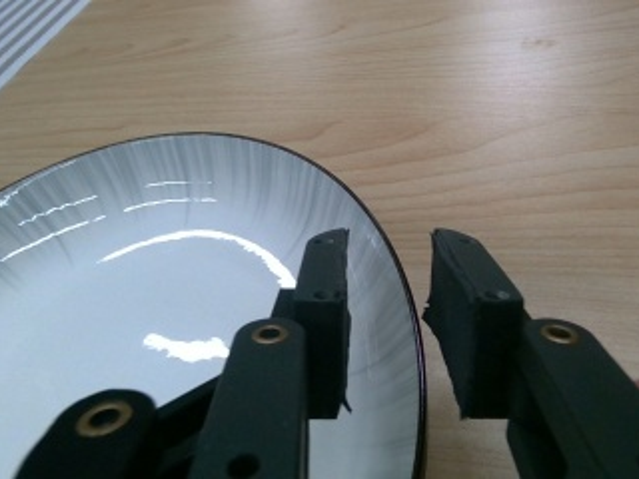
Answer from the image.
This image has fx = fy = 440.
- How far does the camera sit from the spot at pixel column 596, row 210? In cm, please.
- 15.6 centimetres
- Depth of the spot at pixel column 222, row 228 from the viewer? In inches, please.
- 6.6 inches
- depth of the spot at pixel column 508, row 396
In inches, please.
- 2.8 inches
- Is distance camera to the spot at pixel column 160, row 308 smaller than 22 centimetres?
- Yes
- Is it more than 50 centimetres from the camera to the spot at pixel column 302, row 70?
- No
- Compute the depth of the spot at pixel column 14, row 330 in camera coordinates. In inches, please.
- 7.0 inches
